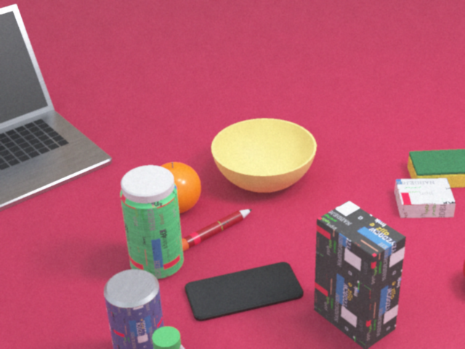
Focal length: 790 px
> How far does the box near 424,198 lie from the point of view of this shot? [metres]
1.22 metres
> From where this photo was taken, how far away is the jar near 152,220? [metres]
1.07 metres
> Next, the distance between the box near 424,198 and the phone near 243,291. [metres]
0.33 metres
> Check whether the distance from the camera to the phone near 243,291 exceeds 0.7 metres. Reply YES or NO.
YES
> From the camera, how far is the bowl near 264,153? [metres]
1.37 metres
